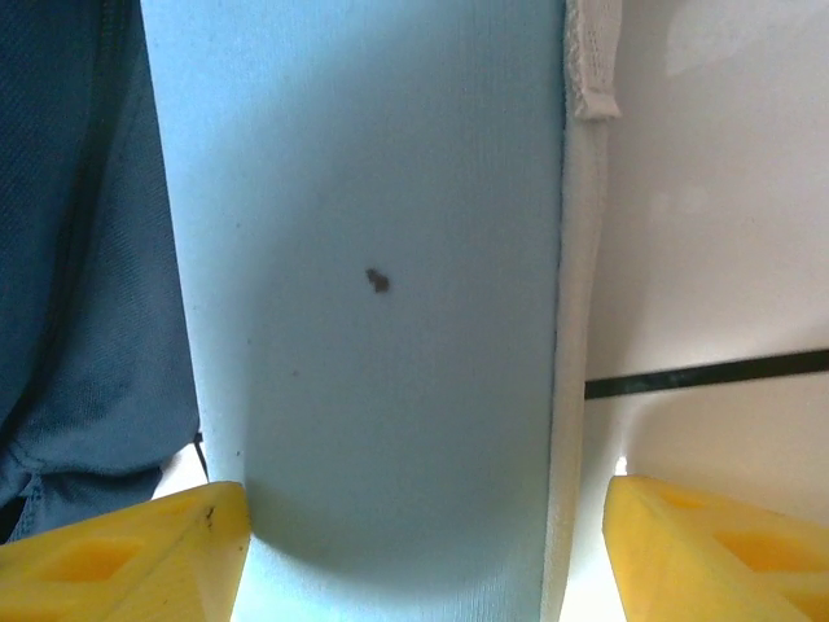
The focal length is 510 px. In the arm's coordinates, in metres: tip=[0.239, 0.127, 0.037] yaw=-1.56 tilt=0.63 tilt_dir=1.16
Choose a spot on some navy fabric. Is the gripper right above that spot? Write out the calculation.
Navy fabric: pixel (113, 414)
Where the gripper would land: (425, 505)
Error right in the image: about -0.114 m
Error up in the image: about -0.008 m (measured parallel to the ground, though from here the point appears above the landing spot)
Image right, in the arm's axes = (cos(yaw), sin(yaw)) = (cos(-1.56), sin(-1.56)) = (0.011, -1.000)
Image up, in the arm's axes = (-sin(yaw), cos(yaw)) = (1.000, 0.011)
Move = error right * image right + error up * image up = -0.114 * (0.011, -1.000) + (-0.008) * (1.000, 0.011) = (-0.009, 0.114) m
Target = tip + move = (0.239, 0.127) + (-0.009, 0.114) = (0.230, 0.241) m
Length of the move = sqrt((-0.009)^2 + 0.114^2) = 0.114 m
Lined up (within 0.02 m)? 0.114 >= 0.02, so no
